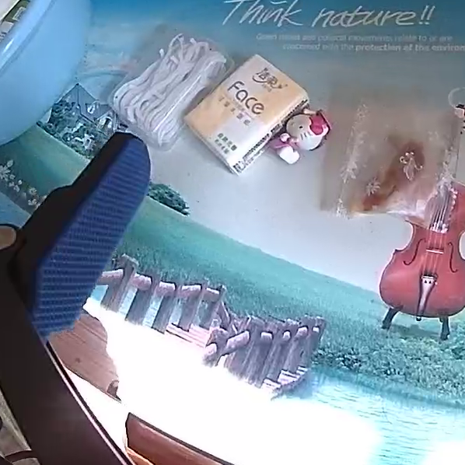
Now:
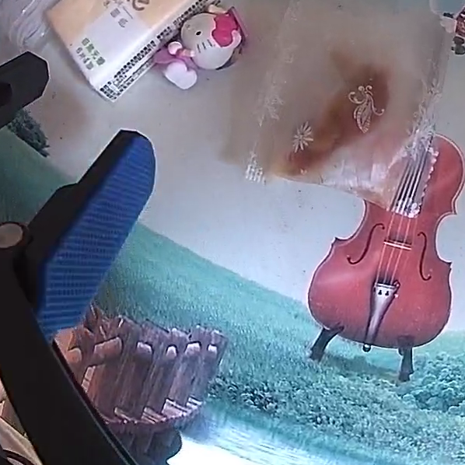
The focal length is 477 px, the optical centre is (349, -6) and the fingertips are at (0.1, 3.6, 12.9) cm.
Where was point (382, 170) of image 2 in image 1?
[422, 203]
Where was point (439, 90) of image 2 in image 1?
[456, 153]
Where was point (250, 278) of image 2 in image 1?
[342, 280]
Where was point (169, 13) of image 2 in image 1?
[278, 115]
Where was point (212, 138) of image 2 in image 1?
[311, 192]
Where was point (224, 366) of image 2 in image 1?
[324, 340]
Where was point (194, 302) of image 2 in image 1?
[303, 299]
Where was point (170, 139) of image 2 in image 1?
[283, 195]
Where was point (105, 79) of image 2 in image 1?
[236, 159]
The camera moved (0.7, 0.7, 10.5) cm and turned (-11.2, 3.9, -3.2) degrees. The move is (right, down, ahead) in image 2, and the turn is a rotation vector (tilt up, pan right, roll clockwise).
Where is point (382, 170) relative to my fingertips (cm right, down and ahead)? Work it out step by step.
Match in image 1: (422, 203)
Lens distortion: too large to triangulate
Depth ≈ 15.3 cm
Right of the camera ≈ 1.1 cm
Down from the camera ≈ 5.9 cm
From the fingertips = (right, down, depth) - fingertips = (1.1, 5.9, 15.3) - (0.1, 3.6, 12.9) = (1.0, 2.3, 2.4) cm
Between the fingers? no
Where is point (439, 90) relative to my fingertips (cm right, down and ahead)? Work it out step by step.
Match in image 1: (456, 153)
Lens distortion: too large to triangulate
Depth ≈ 17.6 cm
Right of the camera ≈ 3.4 cm
Down from the camera ≈ 3.7 cm
From the fingertips = (right, down, depth) - fingertips = (3.4, 3.7, 17.6) - (0.1, 3.6, 12.9) = (3.3, 0.1, 4.7) cm
Between the fingers? no
